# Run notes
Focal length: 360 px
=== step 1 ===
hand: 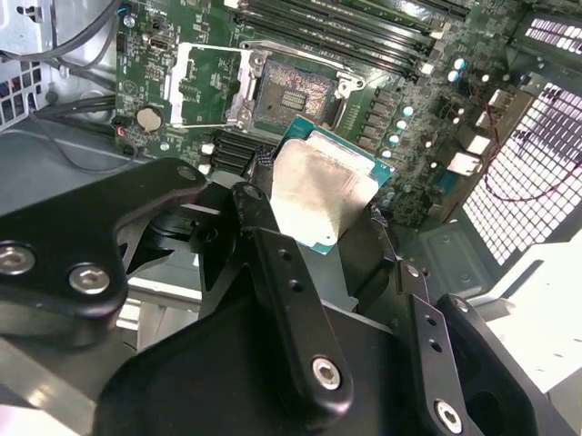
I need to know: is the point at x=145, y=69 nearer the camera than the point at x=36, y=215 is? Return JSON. {"result": false}
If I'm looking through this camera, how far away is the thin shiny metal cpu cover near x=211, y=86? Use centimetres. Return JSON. {"result_cm": 29.3}
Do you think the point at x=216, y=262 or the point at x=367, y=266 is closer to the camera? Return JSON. {"result": "point at x=216, y=262"}
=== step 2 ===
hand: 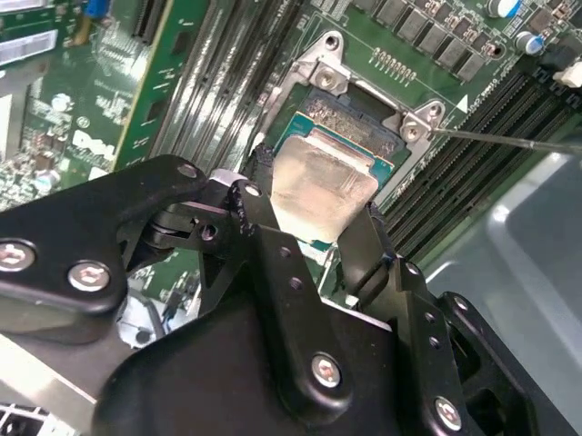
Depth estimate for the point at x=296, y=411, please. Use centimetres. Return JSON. {"result_cm": 5.8}
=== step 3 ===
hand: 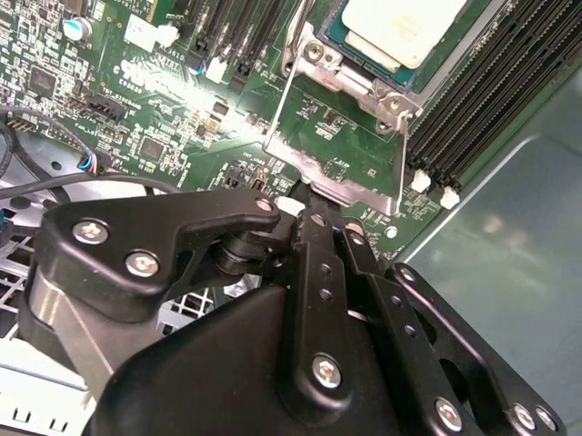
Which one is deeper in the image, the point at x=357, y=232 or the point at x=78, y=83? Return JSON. {"result": "point at x=78, y=83"}
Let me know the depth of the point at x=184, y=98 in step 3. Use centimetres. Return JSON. {"result_cm": 17.9}
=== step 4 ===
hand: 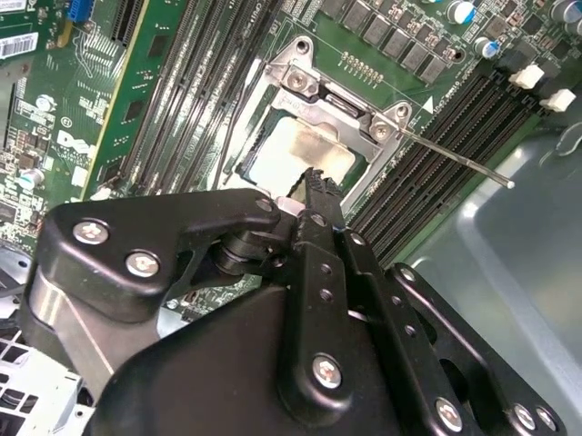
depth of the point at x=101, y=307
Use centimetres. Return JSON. {"result_cm": 6.5}
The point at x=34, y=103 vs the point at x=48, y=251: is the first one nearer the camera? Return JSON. {"result": false}
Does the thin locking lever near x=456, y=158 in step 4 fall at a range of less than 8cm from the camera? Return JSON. {"result": false}
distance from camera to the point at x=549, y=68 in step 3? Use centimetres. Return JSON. {"result_cm": 16.9}
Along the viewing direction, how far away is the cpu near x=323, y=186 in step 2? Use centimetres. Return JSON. {"result_cm": 14.3}
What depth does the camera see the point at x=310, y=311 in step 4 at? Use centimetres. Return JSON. {"result_cm": 7.5}
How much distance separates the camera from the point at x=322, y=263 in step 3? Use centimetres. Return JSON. {"result_cm": 9.5}
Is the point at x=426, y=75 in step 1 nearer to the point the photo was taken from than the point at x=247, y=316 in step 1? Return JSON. {"result": false}
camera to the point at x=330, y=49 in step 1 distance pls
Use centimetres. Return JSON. {"result_cm": 27.4}
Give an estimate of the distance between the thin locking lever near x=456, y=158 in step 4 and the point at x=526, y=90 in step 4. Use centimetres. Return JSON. {"result_cm": 4.2}
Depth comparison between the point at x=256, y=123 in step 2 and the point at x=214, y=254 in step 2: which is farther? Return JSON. {"result": "point at x=256, y=123 in step 2"}
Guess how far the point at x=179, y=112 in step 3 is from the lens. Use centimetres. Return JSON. {"result_cm": 18.3}
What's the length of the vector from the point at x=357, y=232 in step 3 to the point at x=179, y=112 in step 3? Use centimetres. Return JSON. {"result_cm": 11.0}
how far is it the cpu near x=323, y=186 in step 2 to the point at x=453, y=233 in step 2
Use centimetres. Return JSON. {"result_cm": 10.0}
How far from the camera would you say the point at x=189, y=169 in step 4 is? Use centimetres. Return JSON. {"result_cm": 18.8}
